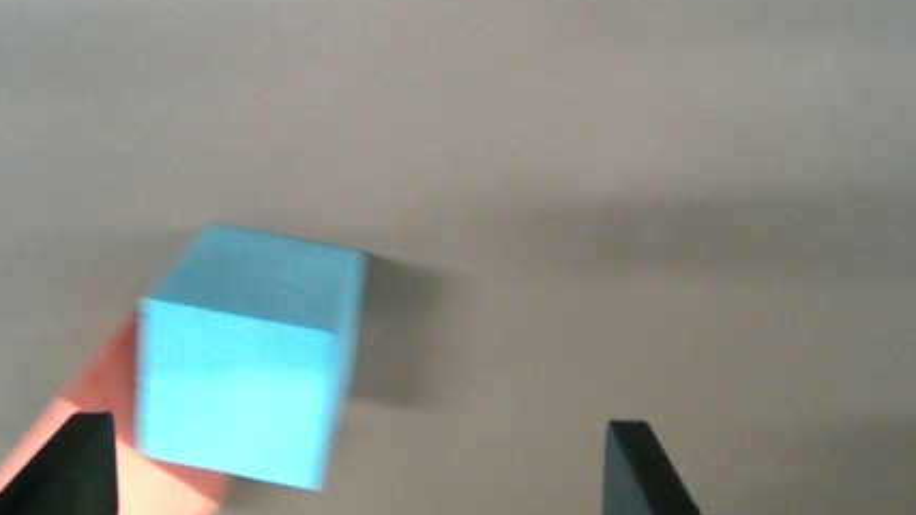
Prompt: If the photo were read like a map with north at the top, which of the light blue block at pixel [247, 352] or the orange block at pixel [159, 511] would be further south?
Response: the orange block

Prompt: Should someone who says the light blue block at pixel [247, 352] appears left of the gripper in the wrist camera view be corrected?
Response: no

